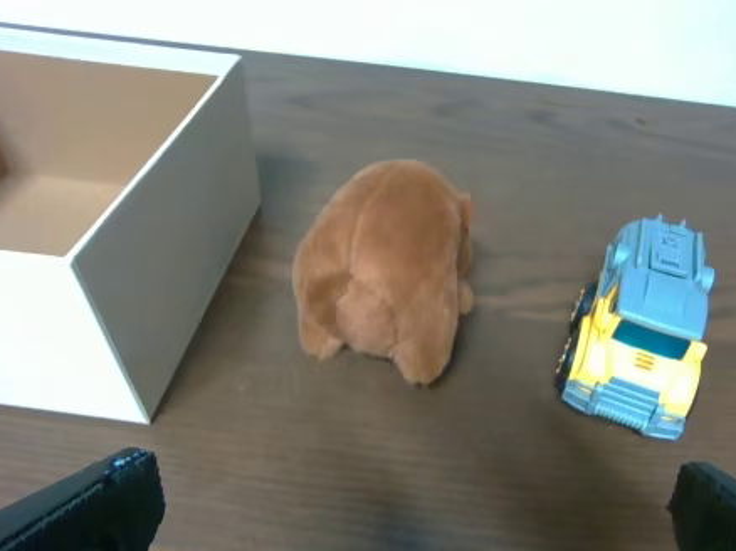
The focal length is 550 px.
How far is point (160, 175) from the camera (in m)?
0.231
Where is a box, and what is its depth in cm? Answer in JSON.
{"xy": [71, 192], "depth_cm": 37.1}
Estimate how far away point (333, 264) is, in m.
0.250
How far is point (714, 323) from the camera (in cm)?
33.4
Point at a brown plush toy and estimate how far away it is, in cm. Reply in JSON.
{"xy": [385, 251], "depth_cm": 24.3}
